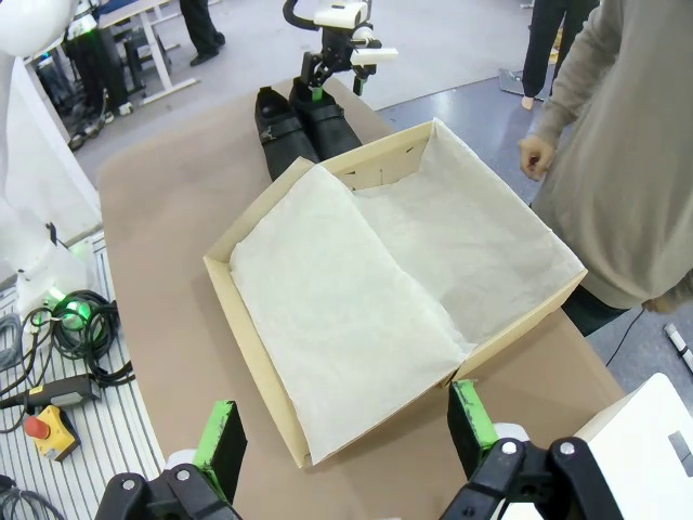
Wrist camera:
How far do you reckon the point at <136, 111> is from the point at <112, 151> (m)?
0.41 m

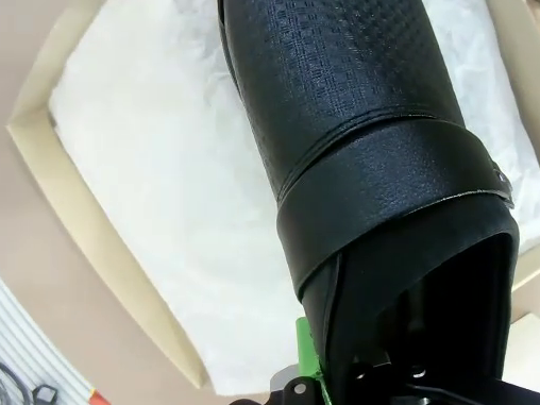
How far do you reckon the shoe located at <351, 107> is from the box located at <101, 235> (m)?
0.34 m

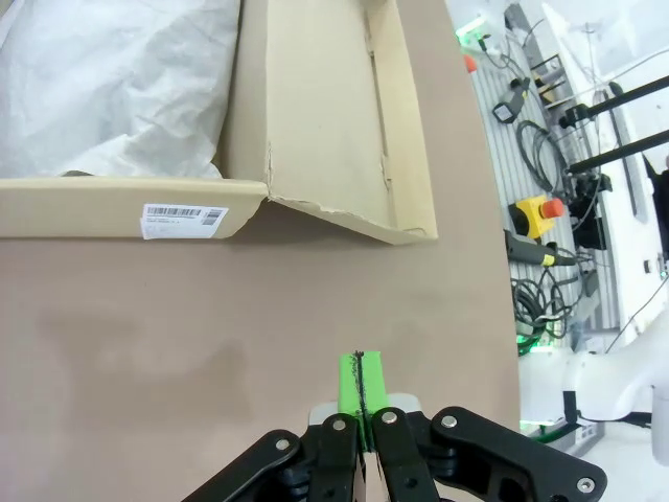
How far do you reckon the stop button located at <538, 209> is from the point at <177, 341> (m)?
0.69 m

